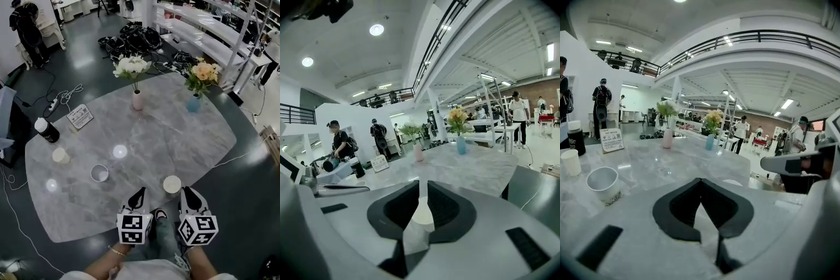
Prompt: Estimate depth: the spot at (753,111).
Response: That's 201.5 in.

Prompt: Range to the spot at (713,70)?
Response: About 74.8 in.

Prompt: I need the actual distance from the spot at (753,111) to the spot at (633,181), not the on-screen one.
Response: Best guess: 265.0 in.

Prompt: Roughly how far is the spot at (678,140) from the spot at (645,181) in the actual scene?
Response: 19.4 in or so.

